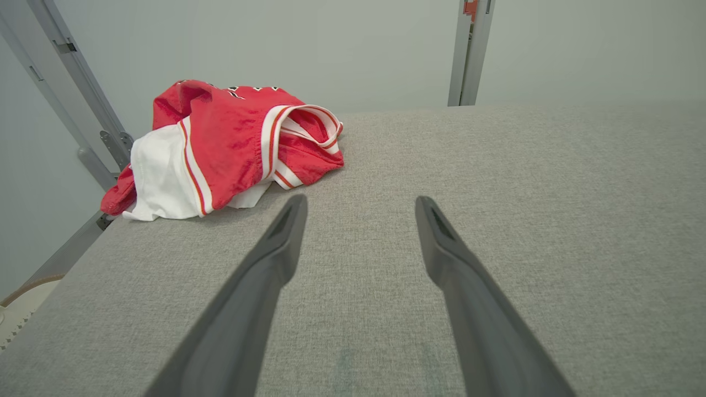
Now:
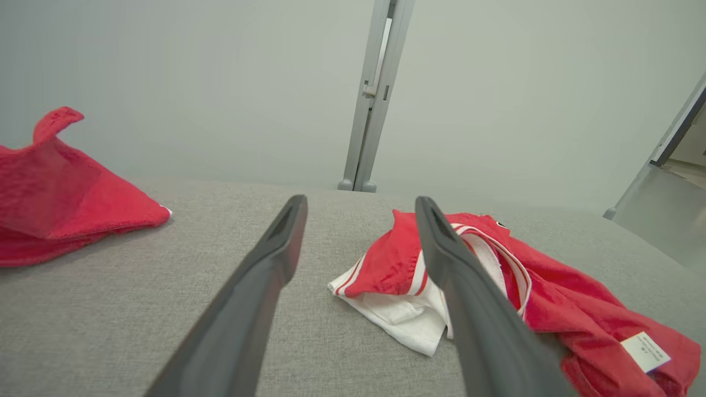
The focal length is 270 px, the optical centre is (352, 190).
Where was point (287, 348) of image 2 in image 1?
[470, 197]
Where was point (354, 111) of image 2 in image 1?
[455, 32]
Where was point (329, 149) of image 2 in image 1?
[431, 79]
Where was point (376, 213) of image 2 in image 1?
[508, 113]
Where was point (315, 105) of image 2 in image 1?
[415, 35]
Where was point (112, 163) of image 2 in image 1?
hidden
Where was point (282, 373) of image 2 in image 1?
[473, 211]
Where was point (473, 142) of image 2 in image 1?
[596, 43]
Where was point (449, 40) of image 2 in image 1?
out of view
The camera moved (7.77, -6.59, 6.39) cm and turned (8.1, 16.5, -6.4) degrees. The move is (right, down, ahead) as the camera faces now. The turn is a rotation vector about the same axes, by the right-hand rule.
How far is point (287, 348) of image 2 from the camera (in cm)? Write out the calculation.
In image 1: (470, 197)
Lens distortion: small
With the camera's turn undone = (470, 197) rotated by (-8.1, -16.5, 6.4) degrees = (383, 242)
Disparity in y = 242 − 348 = -106 px
Pixels from centre = 242 − 190 = 52 px
Depth = (focal length × move down − pixels from centre × move ahead) ÷ disparity = (270 × (-6.59) − 52 × 6.39) ÷ (-106) = (-1779.3 − 332.28) ÷ (-106) = -2111.58 ÷ (-106) = 19.9 cm
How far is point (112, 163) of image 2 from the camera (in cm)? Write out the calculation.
In image 1: hidden, so can't triangulate
Estimated depth ≈ 62.8 cm
